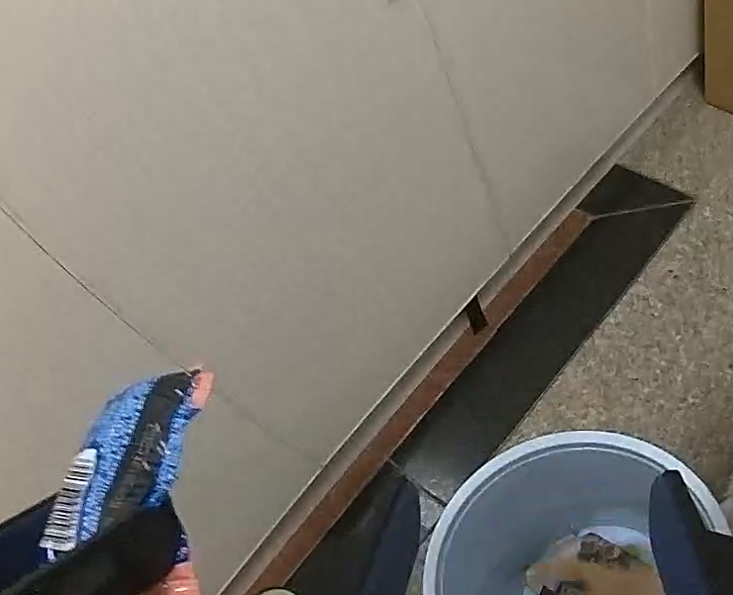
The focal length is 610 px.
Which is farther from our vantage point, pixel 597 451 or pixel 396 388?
pixel 396 388

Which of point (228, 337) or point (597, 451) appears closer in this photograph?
point (597, 451)

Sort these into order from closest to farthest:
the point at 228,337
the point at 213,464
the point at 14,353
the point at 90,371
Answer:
1. the point at 14,353
2. the point at 90,371
3. the point at 228,337
4. the point at 213,464

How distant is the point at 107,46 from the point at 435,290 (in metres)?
0.487

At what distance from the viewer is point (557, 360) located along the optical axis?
78.6 cm

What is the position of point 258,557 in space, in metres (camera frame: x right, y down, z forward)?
(-0.158, 0.332, 0.746)

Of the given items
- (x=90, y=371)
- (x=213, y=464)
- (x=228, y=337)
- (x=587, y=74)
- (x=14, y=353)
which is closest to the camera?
(x=14, y=353)

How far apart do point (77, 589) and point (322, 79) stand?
461 mm

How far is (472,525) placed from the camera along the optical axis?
0.493m

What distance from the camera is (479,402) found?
2.643 feet

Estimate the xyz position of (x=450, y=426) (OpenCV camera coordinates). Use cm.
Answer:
(11.0, 17.3, 80.6)

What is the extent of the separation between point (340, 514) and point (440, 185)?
453 mm

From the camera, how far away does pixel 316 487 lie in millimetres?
766

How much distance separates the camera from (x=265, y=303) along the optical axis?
0.580m

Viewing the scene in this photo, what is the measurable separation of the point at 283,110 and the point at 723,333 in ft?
1.990

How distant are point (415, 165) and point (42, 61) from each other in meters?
0.389

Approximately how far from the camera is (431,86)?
0.579 metres

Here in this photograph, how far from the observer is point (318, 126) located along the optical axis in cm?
52.4

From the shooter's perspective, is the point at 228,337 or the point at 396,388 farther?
the point at 396,388

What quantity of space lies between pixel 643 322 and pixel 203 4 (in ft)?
2.166

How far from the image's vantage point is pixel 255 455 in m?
0.662

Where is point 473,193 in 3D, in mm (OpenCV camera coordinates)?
(123, -122, 703)

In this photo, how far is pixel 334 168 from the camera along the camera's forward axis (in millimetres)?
559
